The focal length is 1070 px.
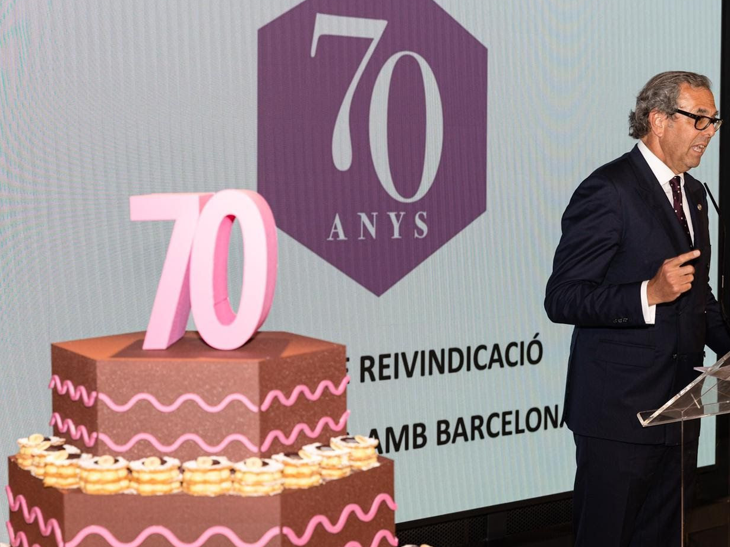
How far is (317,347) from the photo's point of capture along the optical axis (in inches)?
76.3

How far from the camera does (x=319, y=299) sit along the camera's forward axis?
328 cm

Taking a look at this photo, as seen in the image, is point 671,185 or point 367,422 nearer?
point 671,185

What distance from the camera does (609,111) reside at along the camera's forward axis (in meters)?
3.87

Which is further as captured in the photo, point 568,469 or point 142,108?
point 568,469

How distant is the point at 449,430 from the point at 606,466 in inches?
34.7

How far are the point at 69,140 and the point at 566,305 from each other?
138 cm

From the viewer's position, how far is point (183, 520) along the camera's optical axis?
1716 mm

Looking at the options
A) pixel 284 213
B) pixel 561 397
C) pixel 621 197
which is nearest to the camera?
pixel 621 197

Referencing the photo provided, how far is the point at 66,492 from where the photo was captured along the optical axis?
173 cm

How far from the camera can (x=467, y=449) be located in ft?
11.7

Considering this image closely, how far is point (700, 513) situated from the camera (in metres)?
2.59

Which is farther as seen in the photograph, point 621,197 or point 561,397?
point 561,397

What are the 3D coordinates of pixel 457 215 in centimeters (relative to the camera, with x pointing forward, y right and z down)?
(354, 31, -19)

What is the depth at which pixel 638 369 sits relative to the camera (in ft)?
8.85

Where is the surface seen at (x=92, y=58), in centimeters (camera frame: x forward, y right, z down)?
(292, -73, -58)

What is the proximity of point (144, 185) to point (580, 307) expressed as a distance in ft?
4.10

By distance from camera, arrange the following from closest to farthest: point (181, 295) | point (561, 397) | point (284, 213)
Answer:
point (181, 295) → point (284, 213) → point (561, 397)

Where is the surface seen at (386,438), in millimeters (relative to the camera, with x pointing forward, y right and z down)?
(3399, 70, 522)

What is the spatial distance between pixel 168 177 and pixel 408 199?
0.80 metres

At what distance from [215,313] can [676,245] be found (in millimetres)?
1329

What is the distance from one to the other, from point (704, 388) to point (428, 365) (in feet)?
4.45

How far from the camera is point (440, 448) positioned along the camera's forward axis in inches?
139
